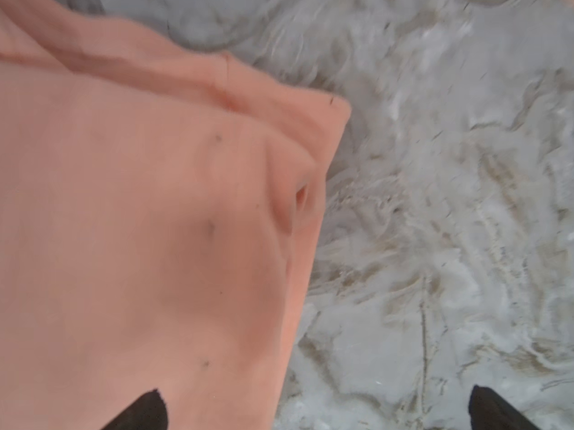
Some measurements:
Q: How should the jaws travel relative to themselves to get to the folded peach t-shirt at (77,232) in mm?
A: 91 mm left; 36 mm up; 45 mm forward
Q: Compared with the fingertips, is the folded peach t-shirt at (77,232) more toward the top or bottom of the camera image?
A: top
